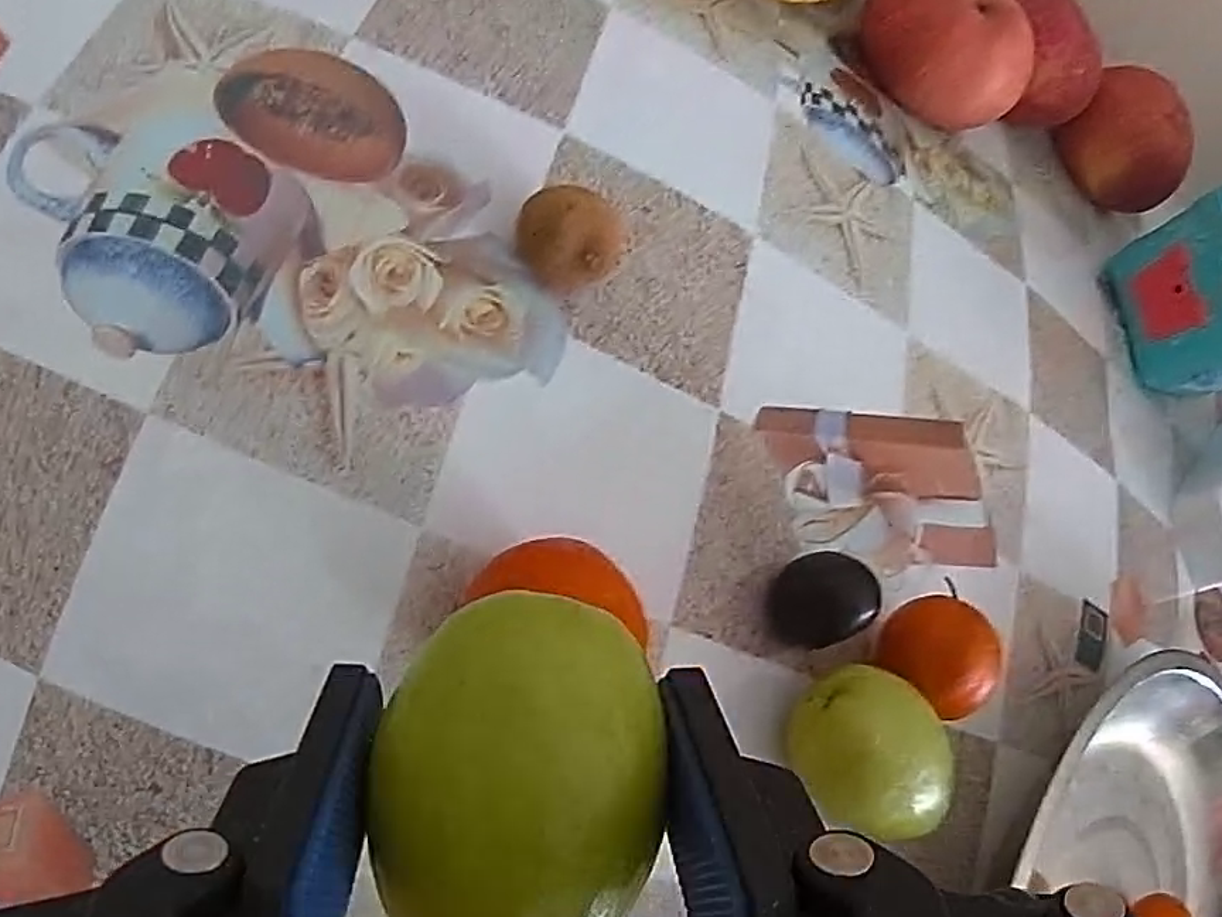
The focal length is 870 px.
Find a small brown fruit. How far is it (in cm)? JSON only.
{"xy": [565, 231], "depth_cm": 20.4}
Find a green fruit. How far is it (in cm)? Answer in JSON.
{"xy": [518, 749], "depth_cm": 9.4}
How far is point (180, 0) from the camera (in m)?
0.207
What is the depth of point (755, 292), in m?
0.248
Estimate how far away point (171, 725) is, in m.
0.162
